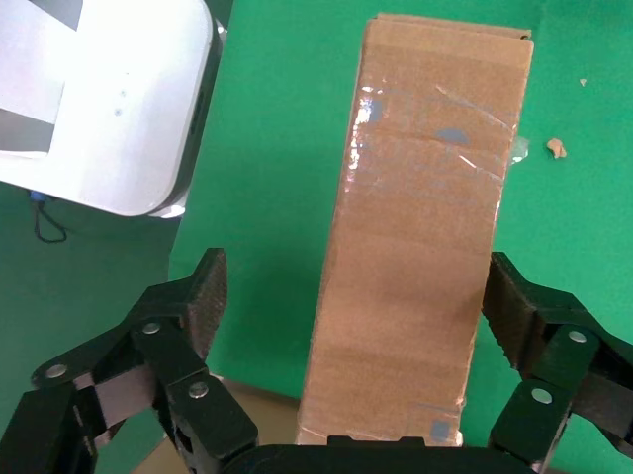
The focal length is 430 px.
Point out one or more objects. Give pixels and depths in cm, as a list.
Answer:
- cardboard box (421, 247): 12.1 cm

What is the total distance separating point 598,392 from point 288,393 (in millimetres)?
327

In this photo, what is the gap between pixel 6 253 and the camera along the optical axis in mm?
1393

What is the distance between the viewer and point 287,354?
395mm

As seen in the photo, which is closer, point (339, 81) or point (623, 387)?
point (623, 387)

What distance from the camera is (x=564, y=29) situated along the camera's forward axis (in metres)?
0.35

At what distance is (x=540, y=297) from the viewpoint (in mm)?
119

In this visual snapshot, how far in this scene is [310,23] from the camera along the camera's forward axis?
0.40 meters

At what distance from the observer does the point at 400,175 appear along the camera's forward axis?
120mm

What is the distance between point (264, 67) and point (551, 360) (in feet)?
1.23

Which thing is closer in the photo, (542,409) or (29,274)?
(542,409)

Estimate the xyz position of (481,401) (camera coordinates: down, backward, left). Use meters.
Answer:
(0.141, -0.362, -0.141)

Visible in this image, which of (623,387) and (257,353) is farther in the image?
(257,353)

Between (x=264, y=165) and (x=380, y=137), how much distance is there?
0.29 metres

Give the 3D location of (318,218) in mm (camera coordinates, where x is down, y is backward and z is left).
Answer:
(-16, -392, -2)

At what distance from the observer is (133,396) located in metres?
0.10

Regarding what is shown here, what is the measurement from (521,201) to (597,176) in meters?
0.06

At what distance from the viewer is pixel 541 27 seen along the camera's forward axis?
1.168 ft
